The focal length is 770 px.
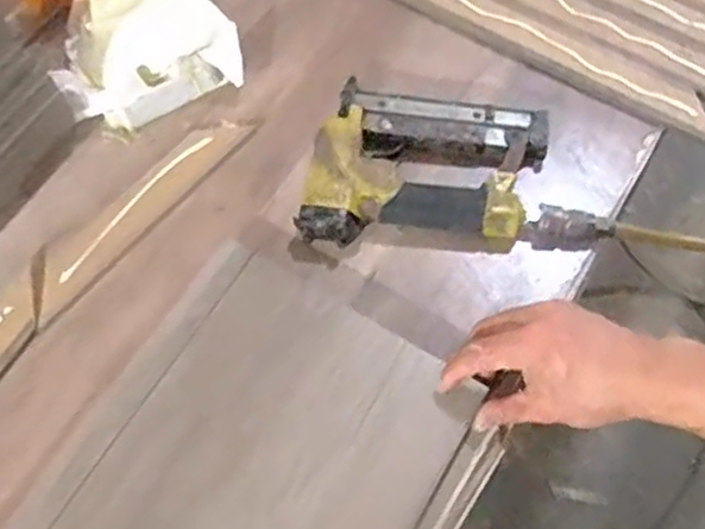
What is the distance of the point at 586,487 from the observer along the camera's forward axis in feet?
4.560

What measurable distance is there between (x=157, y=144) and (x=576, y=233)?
1.177 feet

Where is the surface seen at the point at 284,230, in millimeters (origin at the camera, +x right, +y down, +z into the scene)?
(-54, -29, 627)

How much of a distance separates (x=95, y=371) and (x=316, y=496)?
0.644 ft

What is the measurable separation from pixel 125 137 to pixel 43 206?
8.7cm

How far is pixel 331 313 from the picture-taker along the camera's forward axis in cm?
57.5

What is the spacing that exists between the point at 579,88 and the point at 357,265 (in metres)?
0.260

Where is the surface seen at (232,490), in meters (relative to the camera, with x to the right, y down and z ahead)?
(-0.079, 0.151, 0.530)

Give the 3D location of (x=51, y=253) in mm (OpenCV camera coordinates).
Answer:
(-236, -9, 626)

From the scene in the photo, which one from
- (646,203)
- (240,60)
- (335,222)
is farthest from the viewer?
(646,203)

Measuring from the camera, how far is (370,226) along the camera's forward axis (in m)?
0.622

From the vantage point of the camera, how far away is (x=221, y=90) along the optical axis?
67.7cm

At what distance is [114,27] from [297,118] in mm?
166

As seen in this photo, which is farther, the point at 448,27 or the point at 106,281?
the point at 448,27

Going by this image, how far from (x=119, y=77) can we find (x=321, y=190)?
0.198 m

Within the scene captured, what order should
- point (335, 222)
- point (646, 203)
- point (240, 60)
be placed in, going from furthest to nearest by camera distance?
point (646, 203), point (240, 60), point (335, 222)

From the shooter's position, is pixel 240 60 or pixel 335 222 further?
pixel 240 60

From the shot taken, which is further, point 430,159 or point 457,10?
point 457,10

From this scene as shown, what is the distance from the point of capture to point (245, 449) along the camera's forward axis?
1.774ft

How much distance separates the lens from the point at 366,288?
0.609 m

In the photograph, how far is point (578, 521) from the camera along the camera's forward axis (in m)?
1.390

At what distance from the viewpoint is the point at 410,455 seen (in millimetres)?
539

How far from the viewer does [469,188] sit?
60.9 centimetres
